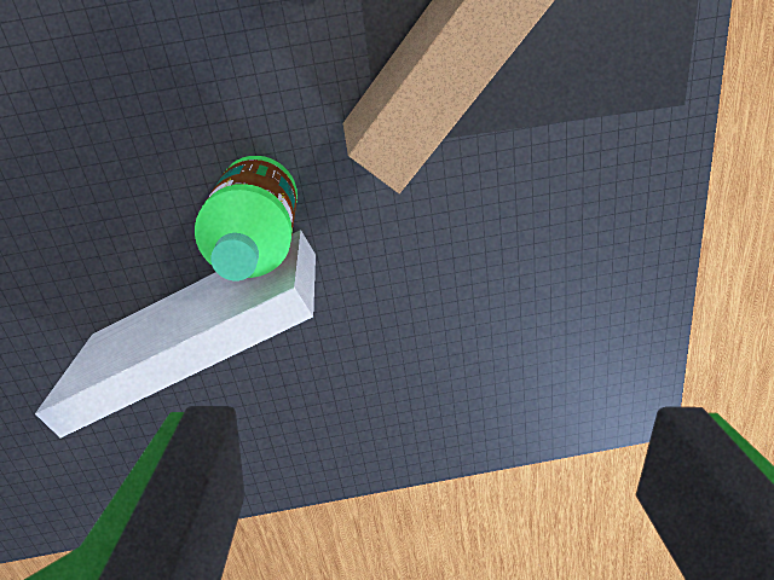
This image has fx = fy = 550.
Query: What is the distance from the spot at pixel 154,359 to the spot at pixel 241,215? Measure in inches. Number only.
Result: 5
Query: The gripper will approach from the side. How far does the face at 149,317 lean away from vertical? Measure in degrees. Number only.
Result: 0
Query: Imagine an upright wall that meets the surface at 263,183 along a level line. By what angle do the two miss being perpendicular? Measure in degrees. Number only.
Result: 90
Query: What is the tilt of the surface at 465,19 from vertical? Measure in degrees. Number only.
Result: 90
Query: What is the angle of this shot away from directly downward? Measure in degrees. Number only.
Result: 27
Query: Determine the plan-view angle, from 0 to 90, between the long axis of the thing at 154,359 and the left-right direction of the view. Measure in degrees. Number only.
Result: 26
